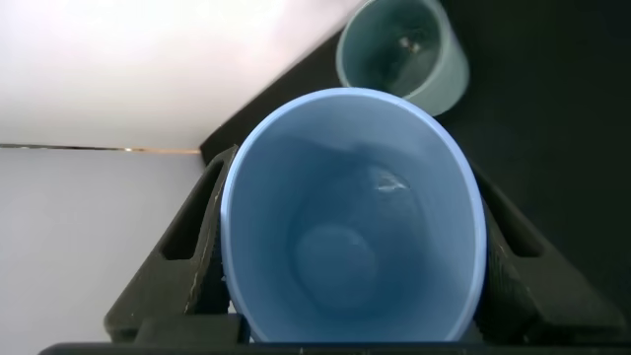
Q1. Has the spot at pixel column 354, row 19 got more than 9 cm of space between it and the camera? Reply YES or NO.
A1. YES

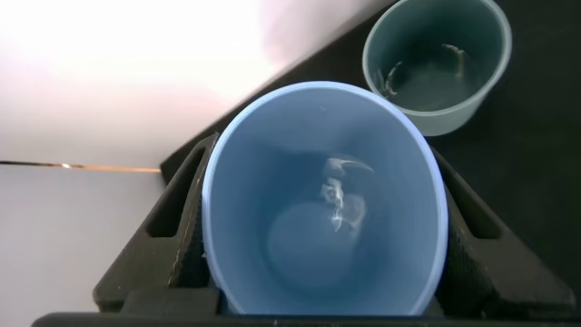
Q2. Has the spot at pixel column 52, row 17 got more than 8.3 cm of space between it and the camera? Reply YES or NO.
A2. YES

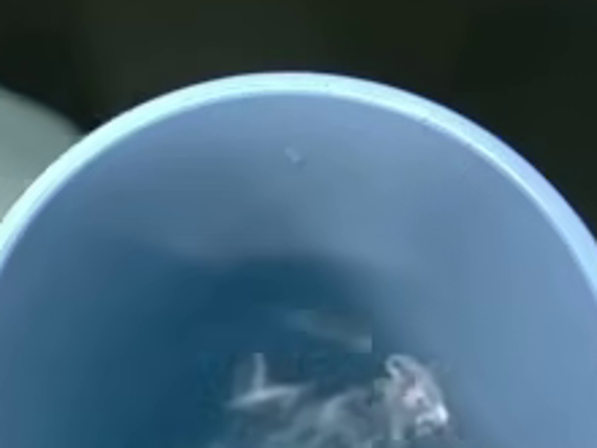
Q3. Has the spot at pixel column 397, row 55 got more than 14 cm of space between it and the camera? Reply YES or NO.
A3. YES

